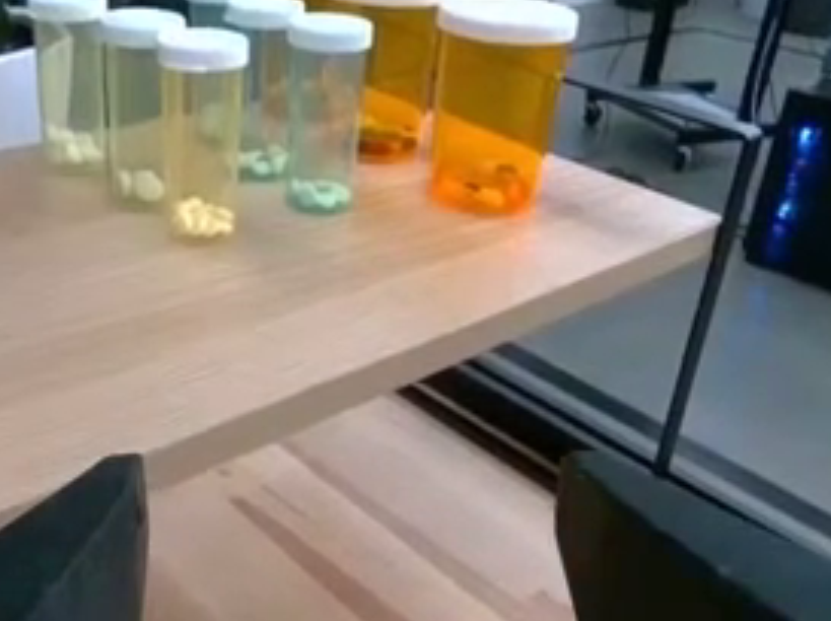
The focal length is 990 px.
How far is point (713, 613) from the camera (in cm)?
7.5
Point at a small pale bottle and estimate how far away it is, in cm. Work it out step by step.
Pixel: (205, 53)
Edge pixels: (203, 31), (203, 242)
Size in pixels = 242 − 31 = 211 px
Actual size ≈ 6.3 cm
Depth = focal length × actual size ÷ size in pixels = 990 × 6.3 ÷ 211 = 29.6 cm
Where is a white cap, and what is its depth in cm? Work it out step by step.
Pixel: (509, 19)
Edge pixels: (439, 19), (576, 19)
Size in pixels = 576 − 439 = 137 px
Actual size ≈ 4.5 cm
Depth = focal length × actual size ÷ size in pixels = 990 × 4.5 ÷ 137 = 32.5 cm
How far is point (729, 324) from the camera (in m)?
2.44
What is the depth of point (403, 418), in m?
0.49
